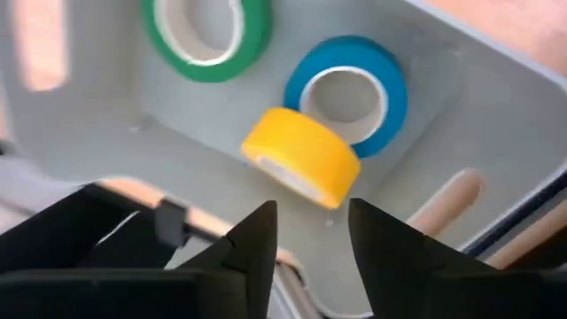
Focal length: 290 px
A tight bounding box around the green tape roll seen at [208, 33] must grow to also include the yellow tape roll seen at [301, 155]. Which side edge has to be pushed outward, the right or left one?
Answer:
right
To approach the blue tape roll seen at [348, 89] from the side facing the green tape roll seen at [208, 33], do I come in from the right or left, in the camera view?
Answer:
left
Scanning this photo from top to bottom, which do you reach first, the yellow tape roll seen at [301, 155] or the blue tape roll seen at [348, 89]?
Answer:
the blue tape roll
